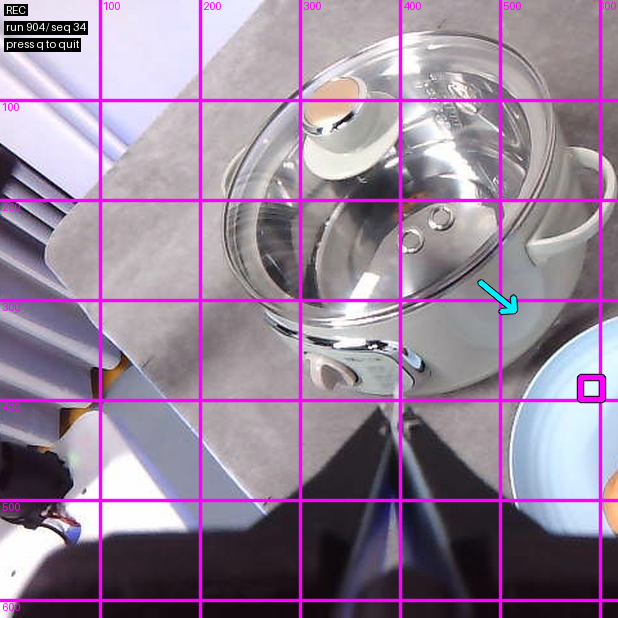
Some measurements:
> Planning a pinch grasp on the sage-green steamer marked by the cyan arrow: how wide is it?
about 8.7in
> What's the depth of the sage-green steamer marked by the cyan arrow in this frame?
about 14.3in
